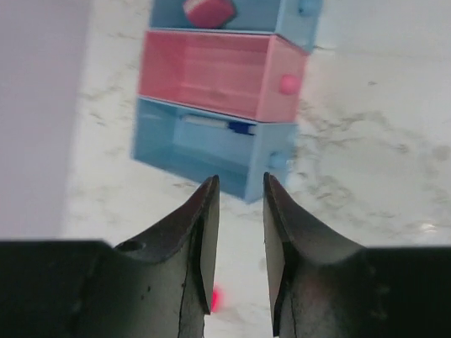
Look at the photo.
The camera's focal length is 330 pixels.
side offset from the gripper to the blue bin near (193, 144) (cm; count left as positive)	6.5
jaw tip to the pink eraser near (209, 9) distance (cm)	25.9
approach-axis distance from fingertips to the blue bin near (193, 144) (cm)	19.6
